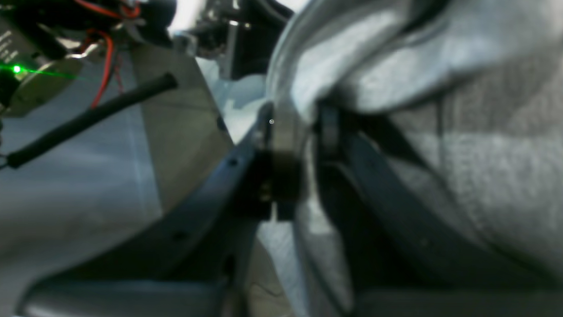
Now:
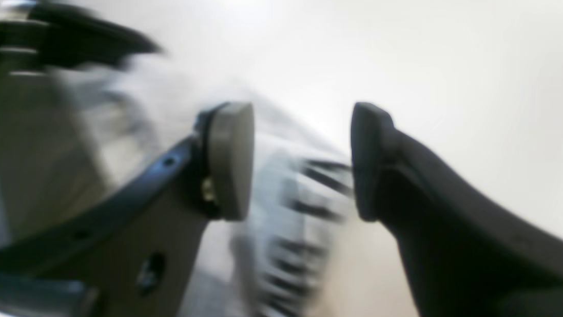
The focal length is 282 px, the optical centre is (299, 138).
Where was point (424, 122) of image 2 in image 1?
out of view
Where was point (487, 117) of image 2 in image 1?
out of view
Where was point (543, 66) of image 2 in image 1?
out of view
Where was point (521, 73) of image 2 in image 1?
out of view
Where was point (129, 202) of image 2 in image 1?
on the gripper
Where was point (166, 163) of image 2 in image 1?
on the gripper
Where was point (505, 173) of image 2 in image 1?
out of view
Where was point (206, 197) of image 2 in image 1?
on the gripper
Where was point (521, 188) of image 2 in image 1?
out of view
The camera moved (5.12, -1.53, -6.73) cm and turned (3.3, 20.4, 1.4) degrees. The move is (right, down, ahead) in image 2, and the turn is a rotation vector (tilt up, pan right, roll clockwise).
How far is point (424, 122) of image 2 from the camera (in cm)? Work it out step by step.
Same point in image 1: out of view, so can't triangulate
Depth by eye ~ 23.2 cm
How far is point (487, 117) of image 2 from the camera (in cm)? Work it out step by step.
Same point in image 1: out of view, so can't triangulate
Depth by eye ~ 22.2 cm
